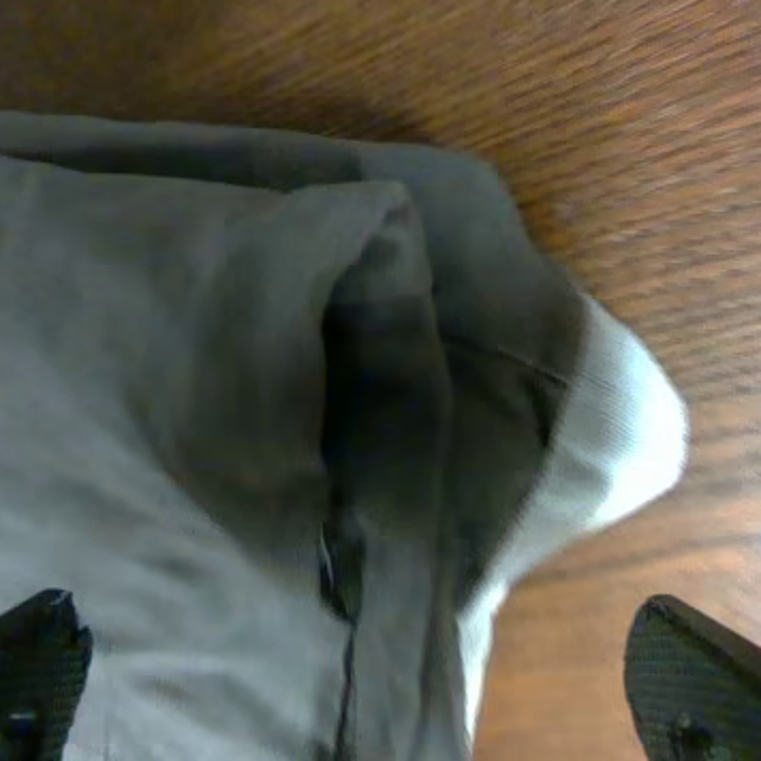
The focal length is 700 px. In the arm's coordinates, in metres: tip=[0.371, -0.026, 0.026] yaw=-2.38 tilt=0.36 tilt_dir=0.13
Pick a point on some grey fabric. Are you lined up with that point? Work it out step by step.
Grey fabric: at (88, 351)
Spot straight below the gripper: (407, 528)
Gap right in the picture ≈ -0.068 m
Gap up in the picture ≈ 0.029 m
Picture right, in the arm's axes = (cos(yaw), sin(yaw)) = (cos(-2.38), sin(-2.38)) = (-0.724, -0.690)
Picture up, in the arm's axes = (-sin(yaw), cos(yaw)) = (0.690, -0.724)
Move = gap right · picture right + gap up · picture up = -0.068 · (-0.724, -0.690) + 0.029 · (0.690, -0.724) = (0.069, 0.026) m
Target = tip + move = (0.371, -0.026) + (0.069, 0.026) = (0.440, 0.000) m
Length of the move = √(0.069² + 0.026²) = 0.074 m
Lined up (within 0.02 m)? 0.074 ≥ 0.02, so no
